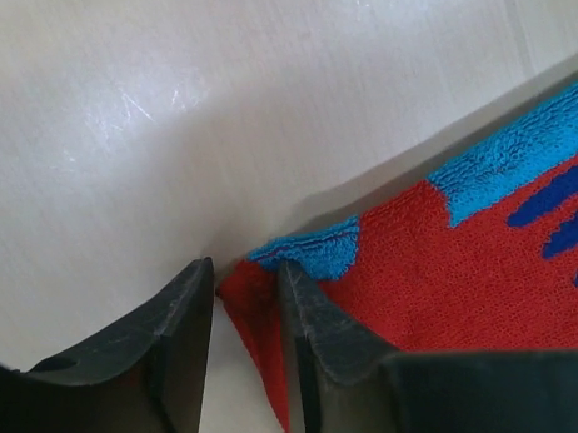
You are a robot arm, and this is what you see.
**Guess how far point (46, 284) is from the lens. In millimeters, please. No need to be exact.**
145

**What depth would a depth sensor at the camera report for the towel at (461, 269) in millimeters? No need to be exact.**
156

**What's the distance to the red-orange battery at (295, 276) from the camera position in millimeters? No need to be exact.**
Can't see any red-orange battery.

